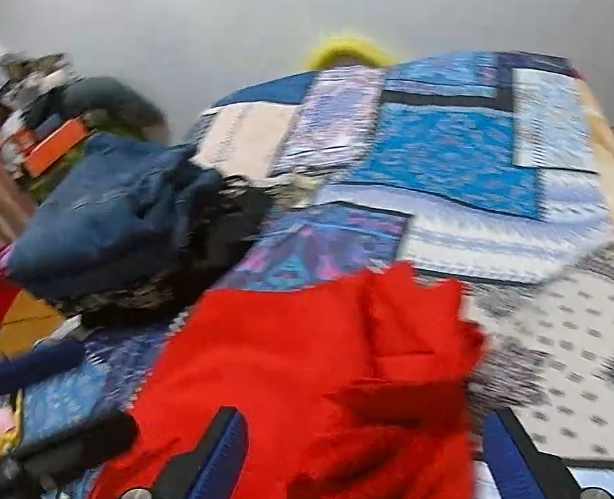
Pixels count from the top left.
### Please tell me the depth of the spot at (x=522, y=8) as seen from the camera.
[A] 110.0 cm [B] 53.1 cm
[A] 110.0 cm

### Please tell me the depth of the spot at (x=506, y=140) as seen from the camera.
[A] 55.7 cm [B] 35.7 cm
[A] 55.7 cm

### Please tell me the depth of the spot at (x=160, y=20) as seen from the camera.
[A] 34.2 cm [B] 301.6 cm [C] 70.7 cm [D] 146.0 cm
[D] 146.0 cm

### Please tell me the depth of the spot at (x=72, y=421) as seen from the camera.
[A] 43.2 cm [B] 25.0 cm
[A] 43.2 cm

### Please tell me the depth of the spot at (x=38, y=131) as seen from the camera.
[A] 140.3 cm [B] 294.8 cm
[A] 140.3 cm

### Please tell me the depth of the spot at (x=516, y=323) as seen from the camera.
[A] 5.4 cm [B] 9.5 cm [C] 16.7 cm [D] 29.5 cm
[D] 29.5 cm

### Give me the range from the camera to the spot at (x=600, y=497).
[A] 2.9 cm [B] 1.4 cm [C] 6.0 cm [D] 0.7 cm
[C] 6.0 cm

